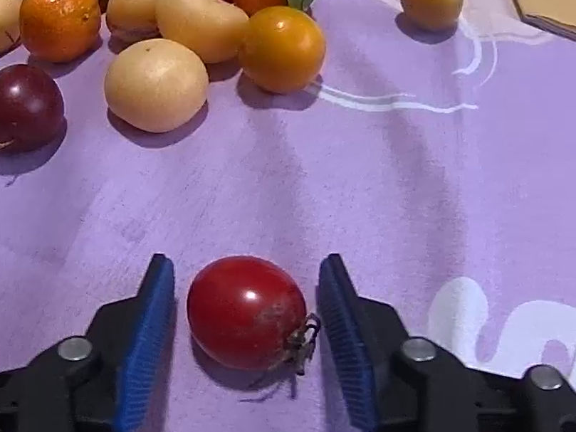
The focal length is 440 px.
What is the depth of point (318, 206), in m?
0.15
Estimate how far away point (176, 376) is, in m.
0.12
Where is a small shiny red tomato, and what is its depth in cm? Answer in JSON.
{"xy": [247, 312], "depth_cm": 10.5}
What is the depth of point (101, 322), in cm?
9.0
